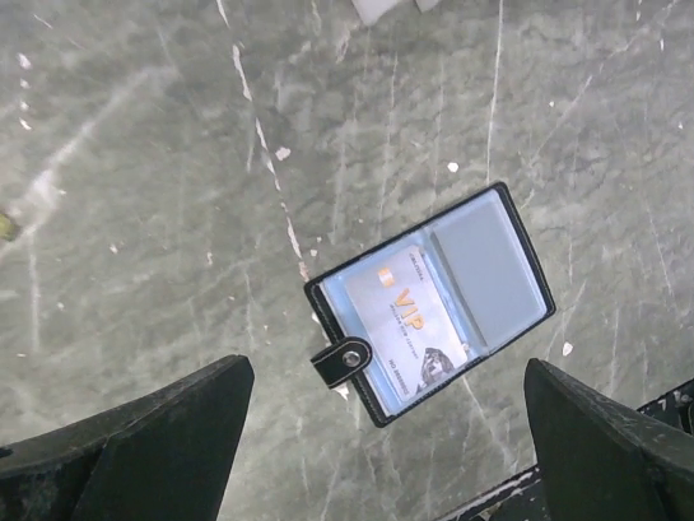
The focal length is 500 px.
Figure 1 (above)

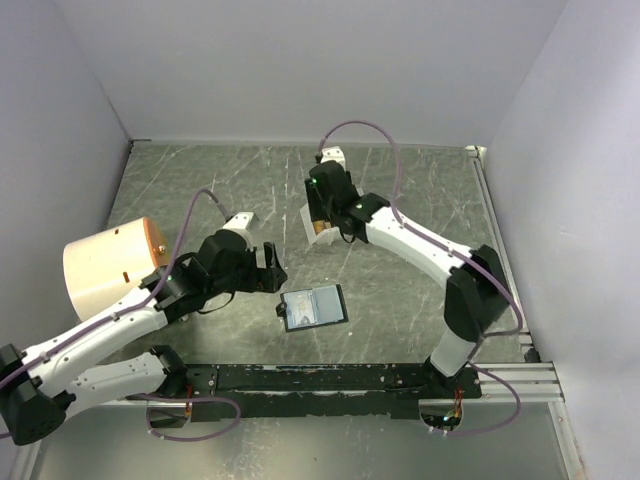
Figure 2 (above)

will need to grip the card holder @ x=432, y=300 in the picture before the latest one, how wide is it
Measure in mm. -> The real-world width of the card holder @ x=432, y=300 in the picture before the latest one is close to 101 mm.
